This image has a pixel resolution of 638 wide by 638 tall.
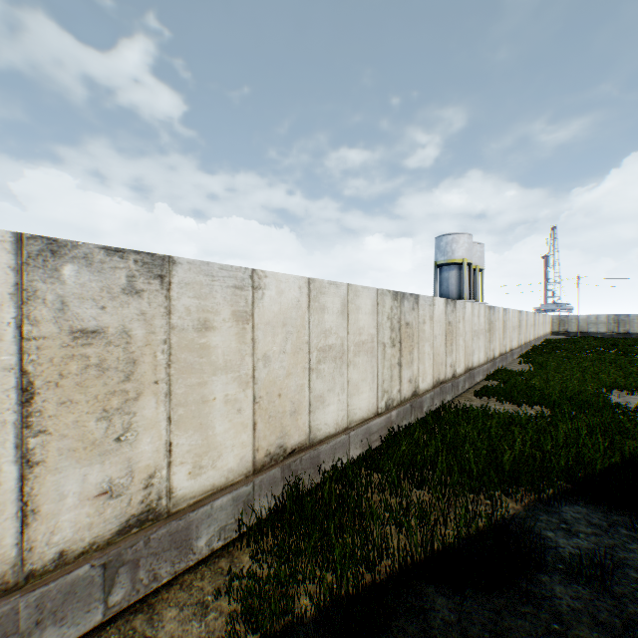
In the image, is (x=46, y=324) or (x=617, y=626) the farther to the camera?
(x=617, y=626)

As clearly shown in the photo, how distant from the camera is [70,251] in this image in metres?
2.92

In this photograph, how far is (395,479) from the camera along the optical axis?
5543 millimetres

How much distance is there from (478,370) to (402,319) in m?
8.45

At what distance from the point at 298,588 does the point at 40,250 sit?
172 inches

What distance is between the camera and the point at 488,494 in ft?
17.6

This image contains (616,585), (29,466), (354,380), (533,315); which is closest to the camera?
(29,466)

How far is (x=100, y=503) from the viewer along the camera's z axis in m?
3.10

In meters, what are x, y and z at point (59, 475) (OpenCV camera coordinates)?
(-2.32, 1.40, 2.85)

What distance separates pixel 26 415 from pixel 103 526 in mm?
1345

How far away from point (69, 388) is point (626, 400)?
16.9 m

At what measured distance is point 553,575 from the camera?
384 cm

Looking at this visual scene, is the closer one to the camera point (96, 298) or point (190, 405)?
point (96, 298)

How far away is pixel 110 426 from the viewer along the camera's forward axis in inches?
125

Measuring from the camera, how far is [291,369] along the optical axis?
17.0ft

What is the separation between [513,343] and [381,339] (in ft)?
66.6

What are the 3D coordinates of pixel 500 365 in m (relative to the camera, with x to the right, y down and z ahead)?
(10.92, 2.78, 19.14)

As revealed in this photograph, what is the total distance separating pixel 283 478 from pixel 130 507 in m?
2.25

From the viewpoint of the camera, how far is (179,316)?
146 inches

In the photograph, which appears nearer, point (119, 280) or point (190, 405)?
point (119, 280)

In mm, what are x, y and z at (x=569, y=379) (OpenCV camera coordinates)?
(11077, 2665, 14094)

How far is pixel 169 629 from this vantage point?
3.17 metres

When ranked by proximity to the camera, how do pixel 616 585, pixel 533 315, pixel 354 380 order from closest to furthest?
pixel 616 585 < pixel 354 380 < pixel 533 315
